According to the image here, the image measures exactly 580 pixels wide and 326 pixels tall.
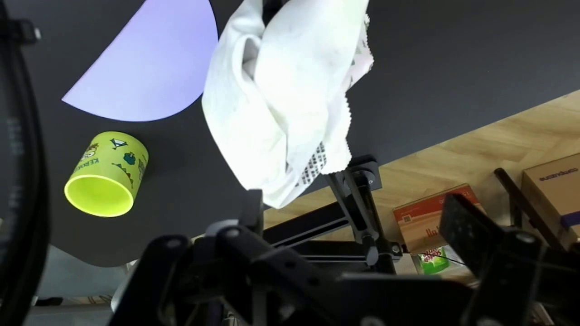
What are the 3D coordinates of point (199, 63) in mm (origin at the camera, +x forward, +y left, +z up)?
(438, 121, 134)

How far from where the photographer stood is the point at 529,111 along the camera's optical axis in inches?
59.32

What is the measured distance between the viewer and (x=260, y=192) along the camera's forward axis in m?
0.150

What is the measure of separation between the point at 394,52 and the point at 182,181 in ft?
1.321

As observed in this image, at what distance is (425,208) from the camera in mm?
1849

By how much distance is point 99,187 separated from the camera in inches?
19.48

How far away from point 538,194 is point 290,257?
6.660 ft

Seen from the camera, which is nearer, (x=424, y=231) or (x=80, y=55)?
(x=80, y=55)

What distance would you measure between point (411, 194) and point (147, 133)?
1626 mm

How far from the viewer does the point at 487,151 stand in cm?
166.2

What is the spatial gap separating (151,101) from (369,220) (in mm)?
342

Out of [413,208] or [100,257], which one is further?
[413,208]

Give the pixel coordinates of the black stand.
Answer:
(369, 208)

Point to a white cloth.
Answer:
(290, 95)

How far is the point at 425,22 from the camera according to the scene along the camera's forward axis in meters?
0.426

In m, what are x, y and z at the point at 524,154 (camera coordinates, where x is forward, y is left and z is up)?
(1.691, -1.184, 0.054)

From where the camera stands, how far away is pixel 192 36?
16.26 inches

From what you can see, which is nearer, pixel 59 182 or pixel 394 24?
pixel 394 24

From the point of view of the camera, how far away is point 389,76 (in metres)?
0.476
